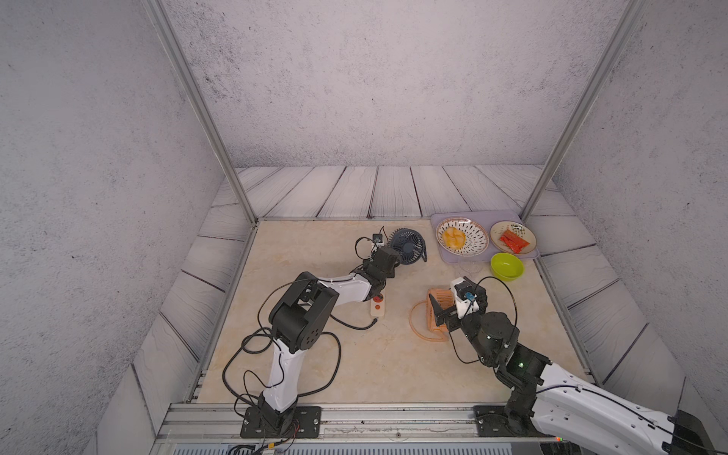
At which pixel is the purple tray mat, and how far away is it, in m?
(490, 251), 1.087 m
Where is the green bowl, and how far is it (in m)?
(505, 266), 1.040 m
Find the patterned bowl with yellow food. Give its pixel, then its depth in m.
(463, 236), 1.132 m
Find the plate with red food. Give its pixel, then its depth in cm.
(509, 237), 113.1 cm
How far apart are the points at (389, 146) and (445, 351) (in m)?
0.704
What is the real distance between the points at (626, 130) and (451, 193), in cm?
55.3
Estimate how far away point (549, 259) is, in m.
1.115
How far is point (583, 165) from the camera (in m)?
0.920
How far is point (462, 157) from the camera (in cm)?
104.5
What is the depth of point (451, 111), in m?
0.925
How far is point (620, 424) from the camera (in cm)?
45.8
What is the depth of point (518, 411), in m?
0.641
